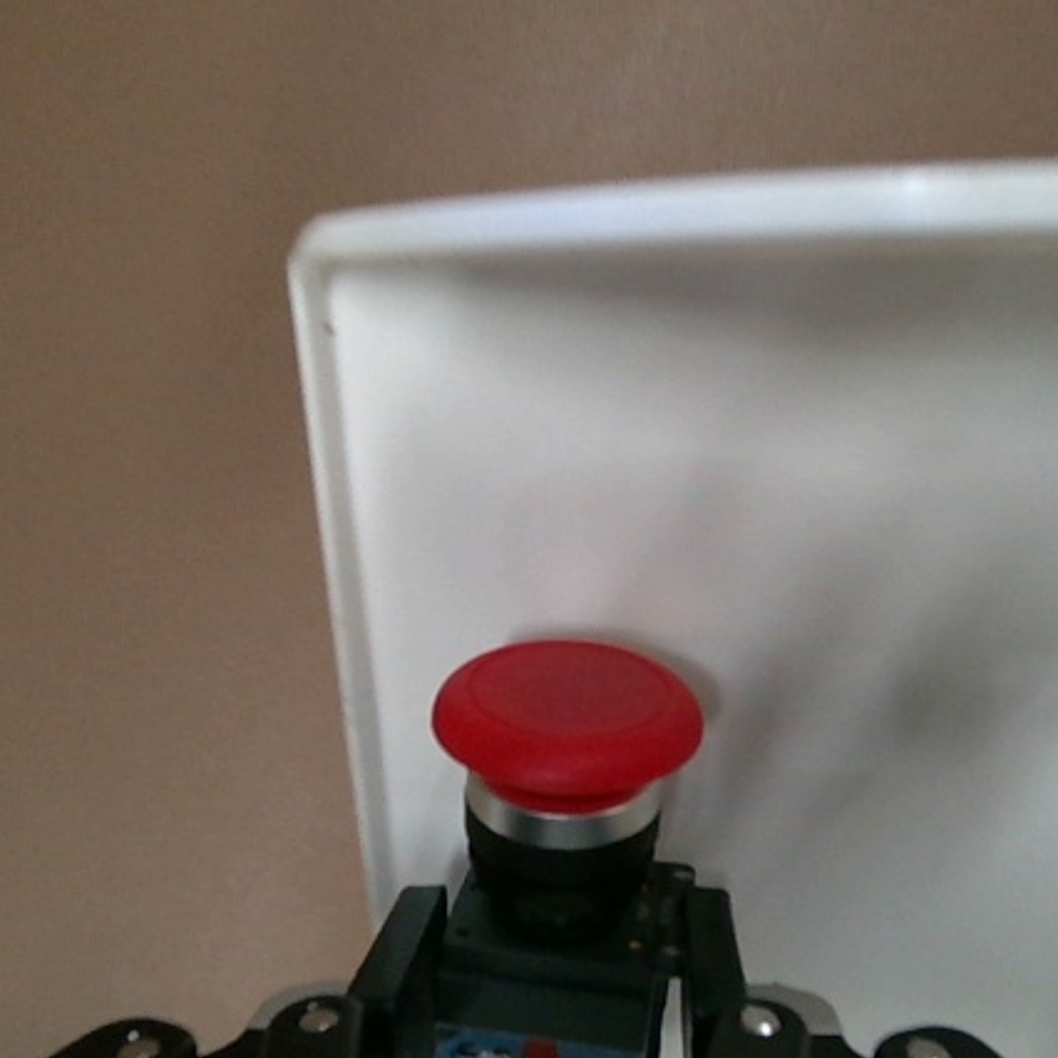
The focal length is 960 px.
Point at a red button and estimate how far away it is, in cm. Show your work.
Pixel: (567, 723)
Opposite edges: (435, 727), (701, 727)
Span in pixels = 701 - 435 = 266 px
Actual span ~ 3.5 cm
Distance from the camera = focal length * actual span / span in pixels = 960 * 3.5 / 266 = 12.6 cm
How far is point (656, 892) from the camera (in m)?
0.15
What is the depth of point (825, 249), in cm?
11.8
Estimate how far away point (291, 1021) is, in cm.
11.6
